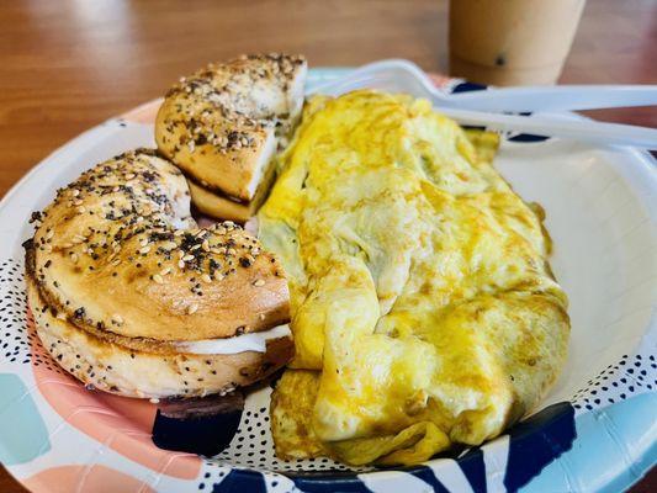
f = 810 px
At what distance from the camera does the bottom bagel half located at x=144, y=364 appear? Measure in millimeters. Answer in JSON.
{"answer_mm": 277}
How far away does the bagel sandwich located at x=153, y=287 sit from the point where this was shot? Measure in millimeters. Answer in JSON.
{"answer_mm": 277}
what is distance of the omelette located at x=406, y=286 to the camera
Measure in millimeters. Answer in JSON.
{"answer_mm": 301}
